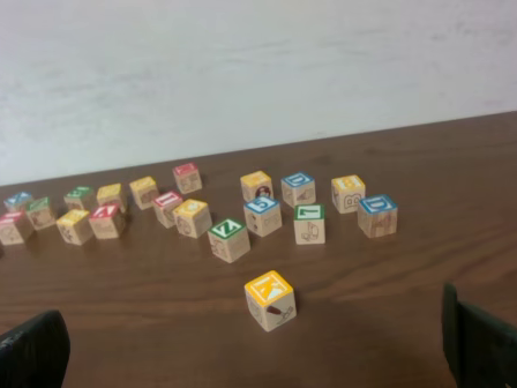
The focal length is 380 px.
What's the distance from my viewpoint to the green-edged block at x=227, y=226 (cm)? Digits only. 38.3
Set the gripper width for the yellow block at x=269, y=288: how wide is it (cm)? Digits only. 2.9
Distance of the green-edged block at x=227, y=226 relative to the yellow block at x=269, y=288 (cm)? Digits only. 10.0
